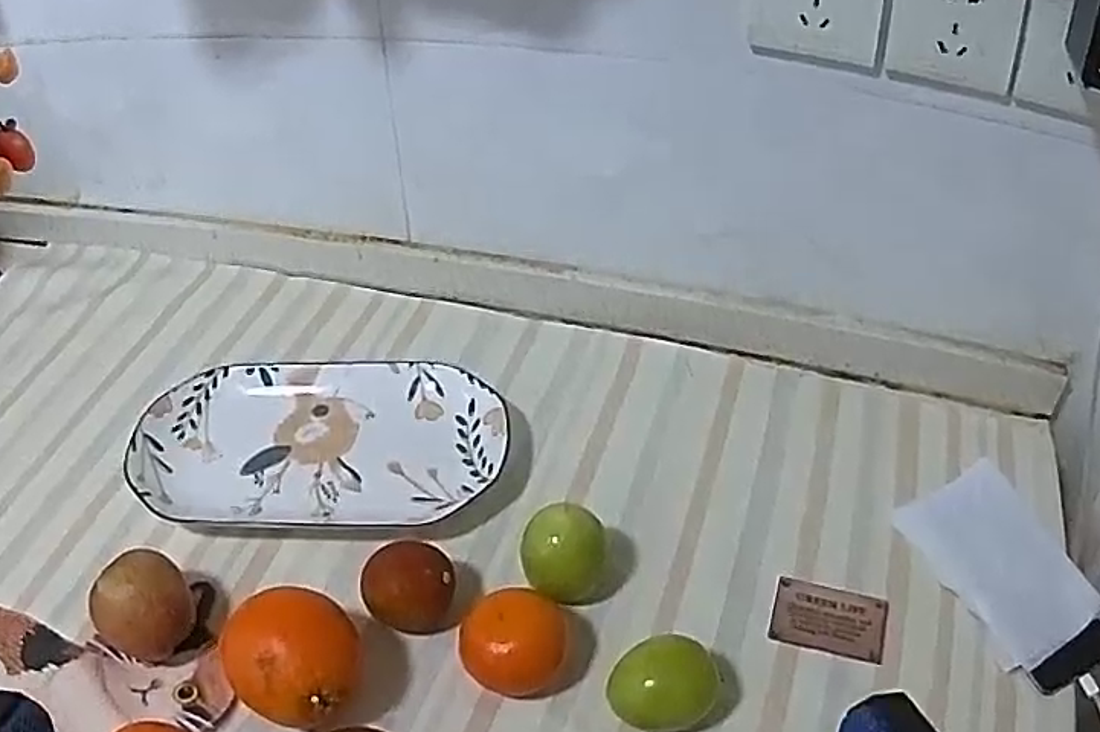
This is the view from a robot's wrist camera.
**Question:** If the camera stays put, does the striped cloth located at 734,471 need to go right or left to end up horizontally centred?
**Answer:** left

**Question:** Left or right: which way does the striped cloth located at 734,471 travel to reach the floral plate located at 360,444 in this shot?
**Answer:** left

